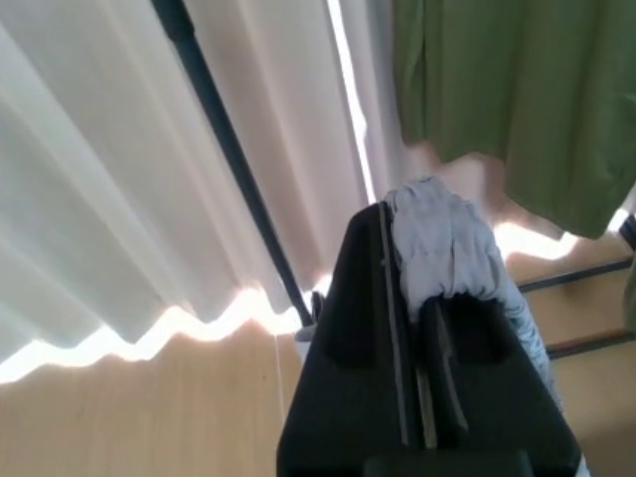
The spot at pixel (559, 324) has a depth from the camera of 0.935 m.
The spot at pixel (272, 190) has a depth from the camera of 0.865 m.
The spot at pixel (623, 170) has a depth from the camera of 0.519 m.
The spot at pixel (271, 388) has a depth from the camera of 1.008 m.
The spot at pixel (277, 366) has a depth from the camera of 1.035 m.
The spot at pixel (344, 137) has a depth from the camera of 0.750 m.
